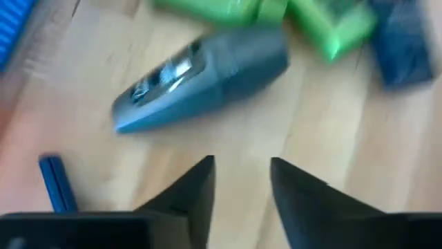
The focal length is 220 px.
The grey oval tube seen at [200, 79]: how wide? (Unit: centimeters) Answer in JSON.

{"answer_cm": 3.9}

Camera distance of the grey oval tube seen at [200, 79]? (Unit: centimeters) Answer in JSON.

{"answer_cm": 11.8}

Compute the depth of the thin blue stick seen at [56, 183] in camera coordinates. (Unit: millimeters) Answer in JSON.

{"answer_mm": 145}

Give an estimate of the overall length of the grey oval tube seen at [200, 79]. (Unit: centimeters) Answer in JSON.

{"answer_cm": 10.8}

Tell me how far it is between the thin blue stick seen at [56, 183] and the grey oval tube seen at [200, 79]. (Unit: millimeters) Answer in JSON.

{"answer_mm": 118}

